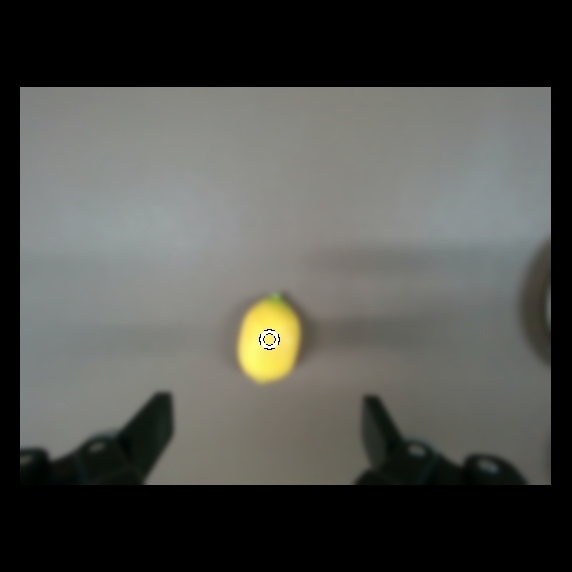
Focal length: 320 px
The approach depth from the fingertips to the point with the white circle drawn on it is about 15.1 cm.
